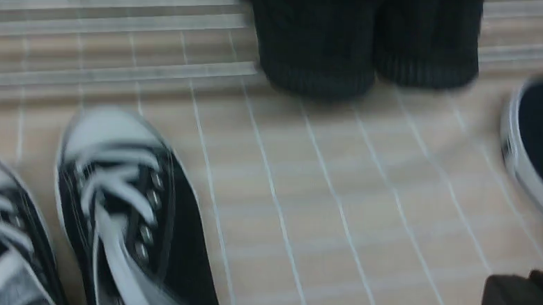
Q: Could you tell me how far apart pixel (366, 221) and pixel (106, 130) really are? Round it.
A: 20 centimetres
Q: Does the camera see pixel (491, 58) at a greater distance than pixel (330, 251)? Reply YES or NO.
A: YES
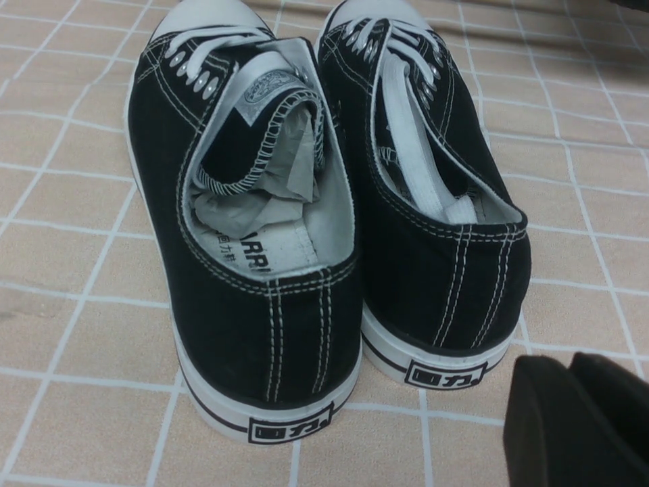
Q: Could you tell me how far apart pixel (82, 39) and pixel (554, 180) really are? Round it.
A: 31 centimetres
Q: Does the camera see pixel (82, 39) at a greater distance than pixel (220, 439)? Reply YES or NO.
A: YES
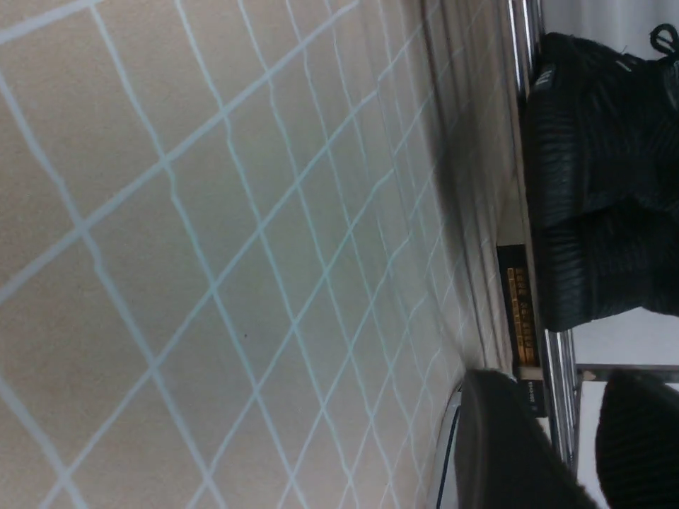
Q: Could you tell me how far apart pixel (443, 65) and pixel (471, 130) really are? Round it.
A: 11 centimetres
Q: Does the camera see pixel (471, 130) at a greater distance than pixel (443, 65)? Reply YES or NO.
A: YES
